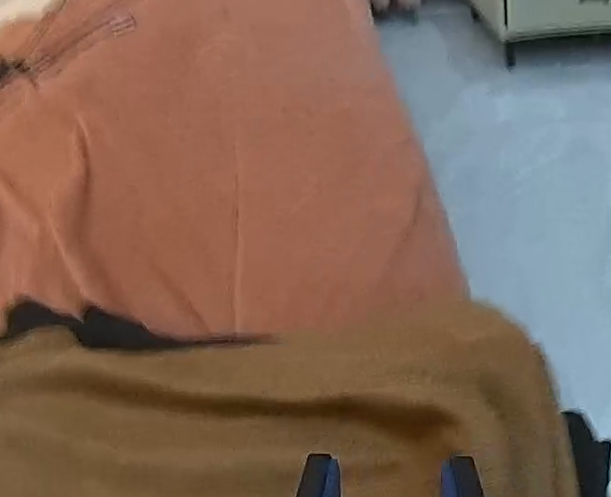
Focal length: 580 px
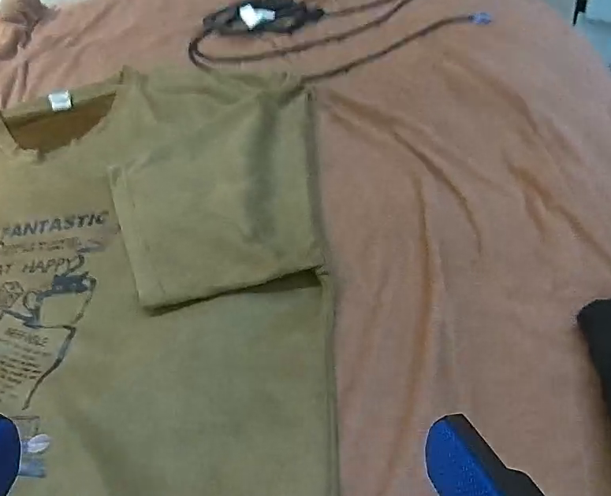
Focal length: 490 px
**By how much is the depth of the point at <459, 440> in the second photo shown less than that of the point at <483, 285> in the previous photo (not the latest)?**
80.5 cm

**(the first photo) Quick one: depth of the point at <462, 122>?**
124.0 cm

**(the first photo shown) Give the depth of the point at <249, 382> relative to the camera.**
24.4 cm

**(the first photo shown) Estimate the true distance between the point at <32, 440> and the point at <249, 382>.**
11.3 cm

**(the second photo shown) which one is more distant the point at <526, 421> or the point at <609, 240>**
The point at <609, 240>

